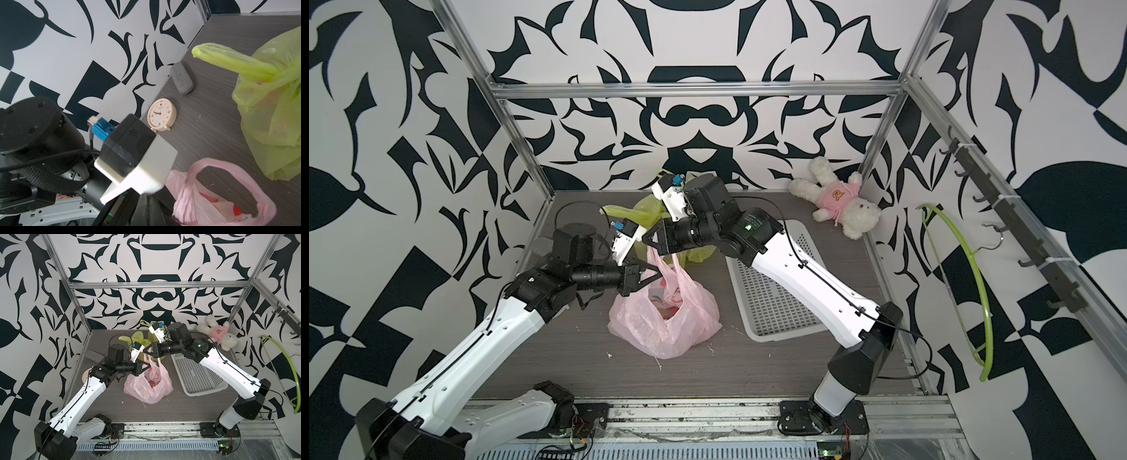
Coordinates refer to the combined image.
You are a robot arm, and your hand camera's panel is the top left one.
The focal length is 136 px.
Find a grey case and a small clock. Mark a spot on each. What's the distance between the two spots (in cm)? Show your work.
Grey case: at (181, 81), depth ≈ 53.7 cm
Small clock: at (162, 116), depth ≈ 54.5 cm
Difference in the image plane ≈ 14.9 cm
Depth difference = 54.5 - 53.7 = 0.8 cm
Distance = sqrt(difference in the image plane^2 + depth difference^2) = sqrt(14.9^2 + 0.8^2) = 14.9 cm
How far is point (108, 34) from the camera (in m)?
0.493
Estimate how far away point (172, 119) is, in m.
0.528
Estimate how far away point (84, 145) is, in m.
0.165
